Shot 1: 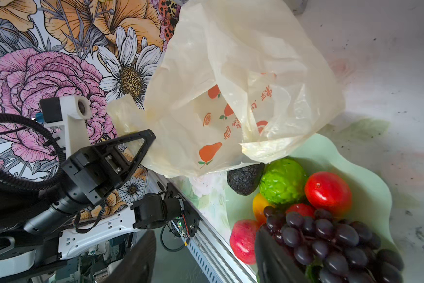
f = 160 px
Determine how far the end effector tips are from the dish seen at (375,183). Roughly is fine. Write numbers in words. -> two hundred six millimetres
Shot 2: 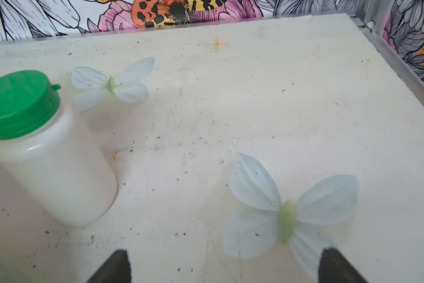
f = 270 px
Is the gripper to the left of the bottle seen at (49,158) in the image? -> no
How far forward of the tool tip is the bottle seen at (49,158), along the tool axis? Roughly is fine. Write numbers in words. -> sixty-nine millimetres
